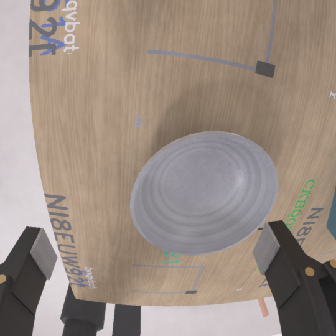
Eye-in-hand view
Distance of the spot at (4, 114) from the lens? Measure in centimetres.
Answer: 95.5
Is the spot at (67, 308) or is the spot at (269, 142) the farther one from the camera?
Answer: spot at (67, 308)
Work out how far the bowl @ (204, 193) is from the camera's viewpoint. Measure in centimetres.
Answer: 20.4
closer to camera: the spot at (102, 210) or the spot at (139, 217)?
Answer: spot at (139, 217)
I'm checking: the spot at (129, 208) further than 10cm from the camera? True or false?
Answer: True
